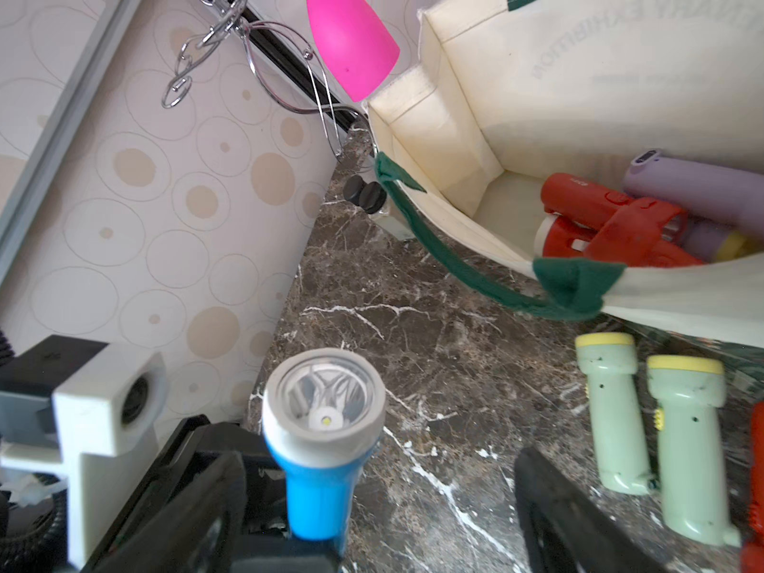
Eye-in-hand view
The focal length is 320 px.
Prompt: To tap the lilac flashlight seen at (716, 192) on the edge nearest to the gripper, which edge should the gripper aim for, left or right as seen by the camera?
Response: Left.

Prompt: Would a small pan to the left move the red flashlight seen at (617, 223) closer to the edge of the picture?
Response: Yes.

